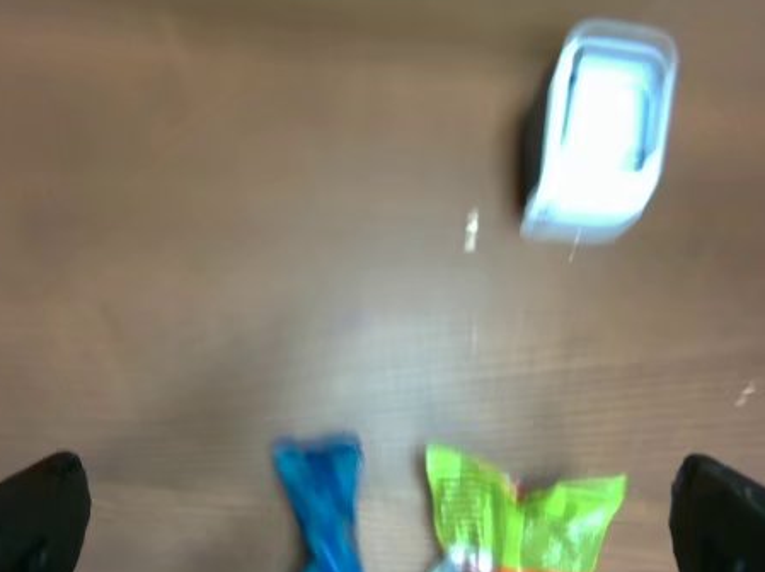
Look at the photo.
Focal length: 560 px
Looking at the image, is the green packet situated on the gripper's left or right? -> right
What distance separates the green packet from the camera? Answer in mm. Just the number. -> 354
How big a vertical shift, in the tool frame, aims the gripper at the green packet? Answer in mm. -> 229 down
